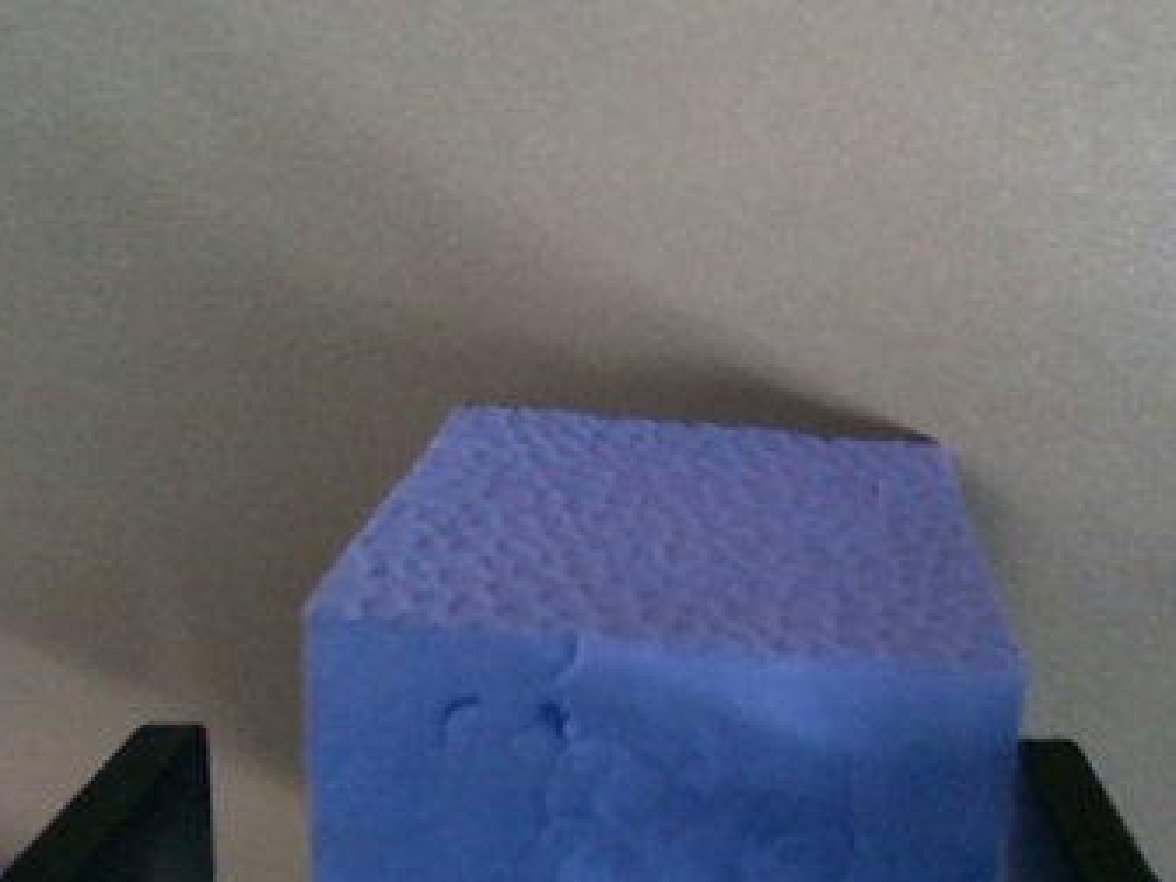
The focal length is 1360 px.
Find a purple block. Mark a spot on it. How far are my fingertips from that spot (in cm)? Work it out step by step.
Where the fingertips would meet: at (611, 808), depth ~ 16.4 cm
Purple block: at (666, 691), depth ~ 10.8 cm
Ahead = object depth - fingertip depth = 10.8 - 16.4 = -5.6 cm
Right of the fingertips ~ 0.8 cm
Down from the fingertips ~ -3.1 cm
Straight-line distance = sqrt(ahead**2 + right**2 + down**2) = sqrt((-5.6)**2 + 0.8**2 + (-3.1)**2) = 6.5 cm
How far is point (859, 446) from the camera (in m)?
0.161
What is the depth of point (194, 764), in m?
0.146
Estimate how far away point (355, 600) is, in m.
0.112
